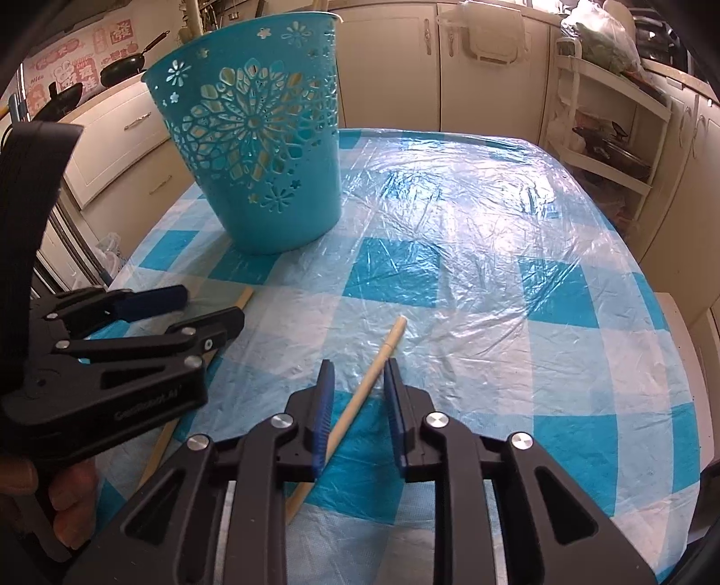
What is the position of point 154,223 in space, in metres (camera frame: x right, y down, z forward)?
(-0.914, -0.350, 0.947)

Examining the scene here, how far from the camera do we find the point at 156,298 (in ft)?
0.462

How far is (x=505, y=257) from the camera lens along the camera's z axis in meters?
0.168

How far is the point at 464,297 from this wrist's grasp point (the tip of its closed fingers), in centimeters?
7.5

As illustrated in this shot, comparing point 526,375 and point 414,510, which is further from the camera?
point 526,375

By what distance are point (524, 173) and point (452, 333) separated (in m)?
0.228

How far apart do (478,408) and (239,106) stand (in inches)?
7.36

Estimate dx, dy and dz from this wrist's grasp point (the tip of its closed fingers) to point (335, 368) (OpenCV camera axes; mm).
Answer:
(-13, -3, 5)

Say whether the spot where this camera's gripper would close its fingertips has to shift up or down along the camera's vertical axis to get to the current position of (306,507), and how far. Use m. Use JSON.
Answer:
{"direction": "down", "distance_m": 0.050}

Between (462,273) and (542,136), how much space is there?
3.082ft

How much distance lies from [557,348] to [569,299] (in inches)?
1.62

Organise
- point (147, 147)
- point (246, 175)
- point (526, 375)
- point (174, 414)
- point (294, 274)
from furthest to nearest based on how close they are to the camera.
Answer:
point (147, 147) → point (294, 274) → point (246, 175) → point (526, 375) → point (174, 414)

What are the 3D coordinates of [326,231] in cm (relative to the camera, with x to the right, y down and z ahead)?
(-2.5, -5.3, 20.2)

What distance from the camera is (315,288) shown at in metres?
0.169

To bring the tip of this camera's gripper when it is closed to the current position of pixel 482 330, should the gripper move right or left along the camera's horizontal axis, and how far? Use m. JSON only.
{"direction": "right", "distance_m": 0.064}

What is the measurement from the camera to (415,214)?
0.205 m

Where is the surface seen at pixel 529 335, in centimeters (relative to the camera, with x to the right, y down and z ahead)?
(9.3, 1.8, 12.9)

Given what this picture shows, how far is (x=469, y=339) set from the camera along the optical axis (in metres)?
0.134

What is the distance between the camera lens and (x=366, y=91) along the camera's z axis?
0.782 meters

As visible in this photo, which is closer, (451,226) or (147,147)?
(451,226)

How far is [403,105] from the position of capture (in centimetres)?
79.0

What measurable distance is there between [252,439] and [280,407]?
0.186 feet

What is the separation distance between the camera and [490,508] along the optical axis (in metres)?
0.079

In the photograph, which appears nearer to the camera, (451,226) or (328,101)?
(328,101)

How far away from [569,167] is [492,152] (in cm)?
55.1

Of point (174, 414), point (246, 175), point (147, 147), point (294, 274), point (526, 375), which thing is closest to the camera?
point (174, 414)

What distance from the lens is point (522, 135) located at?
70.8 centimetres
